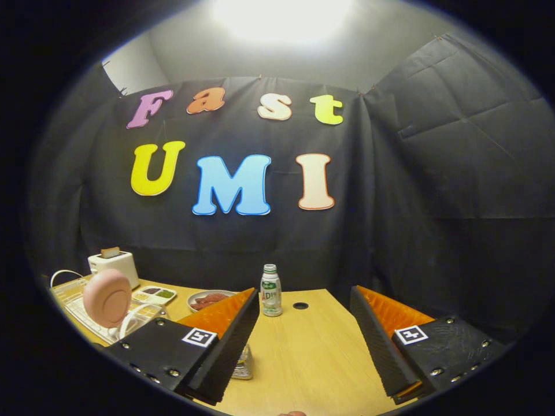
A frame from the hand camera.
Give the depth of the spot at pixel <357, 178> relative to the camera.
86.8 centimeters
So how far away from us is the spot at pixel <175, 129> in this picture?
82.3 centimeters
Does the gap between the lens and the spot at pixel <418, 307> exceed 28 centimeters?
yep
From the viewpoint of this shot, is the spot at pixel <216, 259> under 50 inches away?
yep
